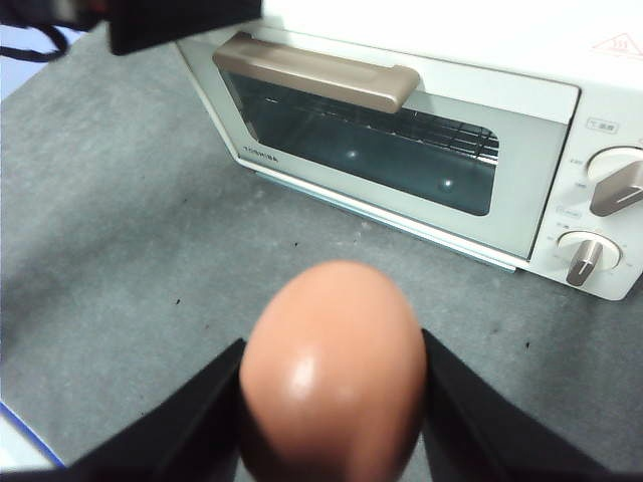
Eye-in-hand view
In the actual world, point (189, 401) is how far from the egg @ (332, 367)?

2.8 centimetres

In the actual world, point (166, 145) is how far from point (617, 165)?

47.5 centimetres

In the actual world, point (494, 34) is how far from point (428, 451)?

20.8 centimetres

In the actual world, point (255, 266) is how far from point (530, 239)?

23.9 centimetres

Find the distance between point (617, 165) and the camera.

22.5 centimetres

From the camera, how far is the egg @ (332, 367)?

8.8 centimetres

Between point (255, 266) and point (166, 145), which is nearer the lens?

Point (255, 266)

Identify the one closer to the camera: point (189, 401) or point (494, 34).

Point (189, 401)

